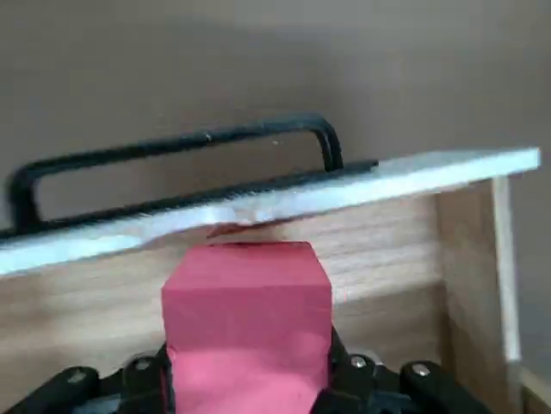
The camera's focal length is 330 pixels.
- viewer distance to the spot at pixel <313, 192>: 0.142 m
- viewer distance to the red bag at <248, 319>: 0.109 m
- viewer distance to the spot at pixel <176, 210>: 0.140 m
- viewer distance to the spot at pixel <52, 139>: 0.298 m
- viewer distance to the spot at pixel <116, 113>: 0.301 m
